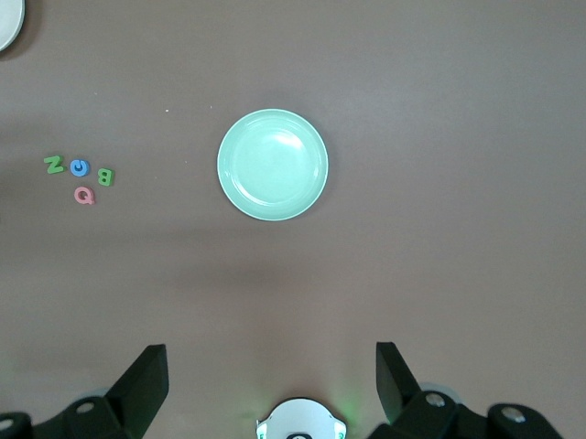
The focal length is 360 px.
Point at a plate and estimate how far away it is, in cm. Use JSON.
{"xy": [271, 155], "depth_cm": 65.1}
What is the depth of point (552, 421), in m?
0.731
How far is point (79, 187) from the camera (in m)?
0.672
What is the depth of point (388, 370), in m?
0.125
